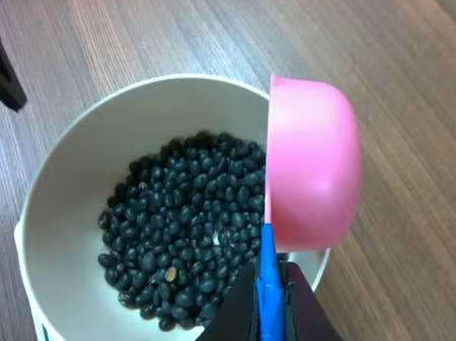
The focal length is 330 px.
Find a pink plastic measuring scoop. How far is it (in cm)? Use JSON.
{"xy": [312, 134], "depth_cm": 12.3}
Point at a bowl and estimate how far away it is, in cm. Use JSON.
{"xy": [172, 106], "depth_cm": 22.7}
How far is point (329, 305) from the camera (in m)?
0.25
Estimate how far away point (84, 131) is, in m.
0.20
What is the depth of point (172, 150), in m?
0.24
